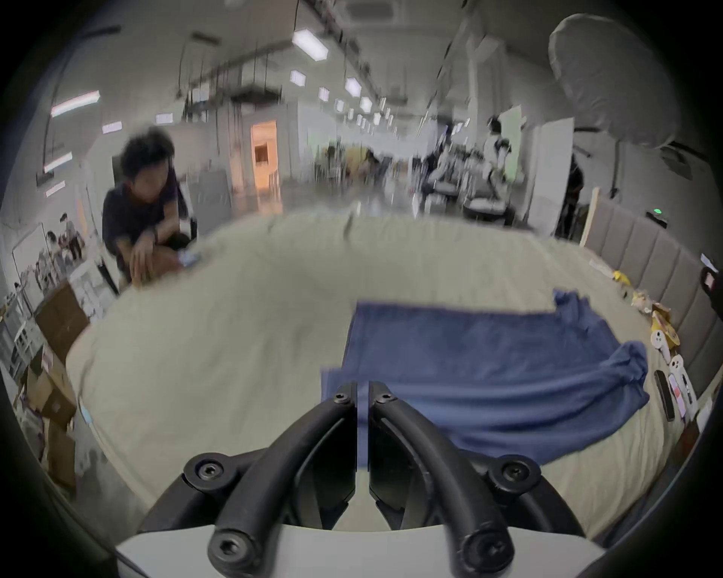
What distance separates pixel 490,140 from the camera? 200.5 centimeters
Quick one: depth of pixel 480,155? 202.7 centimeters
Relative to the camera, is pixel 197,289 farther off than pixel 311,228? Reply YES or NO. NO
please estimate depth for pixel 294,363 27.3 centimeters
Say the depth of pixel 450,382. 24.1 centimeters
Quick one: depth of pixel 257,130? 520.8 centimeters
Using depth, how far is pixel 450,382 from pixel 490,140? 311.7 centimeters
